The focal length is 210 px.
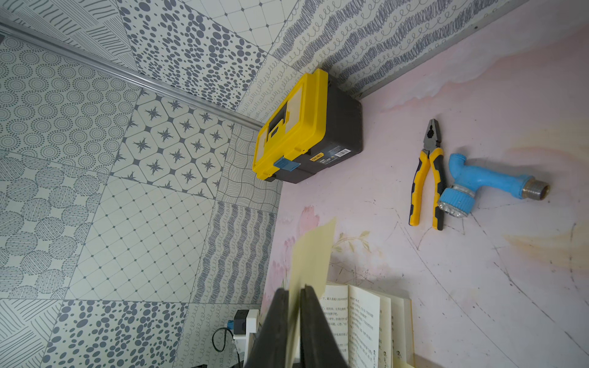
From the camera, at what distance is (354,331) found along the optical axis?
39.1 cm

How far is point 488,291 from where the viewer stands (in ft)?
0.85

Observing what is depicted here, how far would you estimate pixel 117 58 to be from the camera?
0.66m

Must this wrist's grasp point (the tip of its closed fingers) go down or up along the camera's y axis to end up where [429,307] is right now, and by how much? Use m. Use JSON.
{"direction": "down", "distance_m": 0.129}

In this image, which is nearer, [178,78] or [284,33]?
[284,33]

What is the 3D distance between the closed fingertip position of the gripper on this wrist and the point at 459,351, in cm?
32.1

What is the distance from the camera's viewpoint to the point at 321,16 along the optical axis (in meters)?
0.41

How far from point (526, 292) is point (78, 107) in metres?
1.08

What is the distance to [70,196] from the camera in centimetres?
62.5

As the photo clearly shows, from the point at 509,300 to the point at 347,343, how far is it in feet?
0.88

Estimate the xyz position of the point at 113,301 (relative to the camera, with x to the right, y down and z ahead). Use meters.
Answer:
(-0.566, 0.361, 0.654)

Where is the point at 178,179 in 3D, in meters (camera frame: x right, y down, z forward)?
(-0.423, -0.001, 0.768)

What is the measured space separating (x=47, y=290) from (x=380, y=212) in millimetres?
924

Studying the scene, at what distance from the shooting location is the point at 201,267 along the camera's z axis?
778 mm

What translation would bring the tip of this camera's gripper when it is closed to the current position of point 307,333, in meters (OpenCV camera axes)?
(0.005, -0.004, -0.028)

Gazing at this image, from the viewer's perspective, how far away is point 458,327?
0.28 metres

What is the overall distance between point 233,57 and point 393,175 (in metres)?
0.50

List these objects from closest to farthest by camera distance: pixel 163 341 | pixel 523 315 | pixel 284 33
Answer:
pixel 523 315, pixel 284 33, pixel 163 341

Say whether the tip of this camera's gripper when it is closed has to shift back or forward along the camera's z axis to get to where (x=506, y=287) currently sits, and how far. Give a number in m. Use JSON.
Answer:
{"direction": "forward", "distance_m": 0.150}

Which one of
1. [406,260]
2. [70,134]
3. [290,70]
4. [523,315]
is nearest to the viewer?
[523,315]

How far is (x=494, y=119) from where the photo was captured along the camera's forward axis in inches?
11.57

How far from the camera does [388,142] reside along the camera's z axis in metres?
0.45

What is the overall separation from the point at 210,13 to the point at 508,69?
54.8 centimetres

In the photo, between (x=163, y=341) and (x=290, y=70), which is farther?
(x=163, y=341)

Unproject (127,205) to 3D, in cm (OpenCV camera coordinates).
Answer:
(-55.1, 8.0, 68.9)

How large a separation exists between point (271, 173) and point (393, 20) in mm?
453

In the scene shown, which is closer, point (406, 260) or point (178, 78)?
point (406, 260)
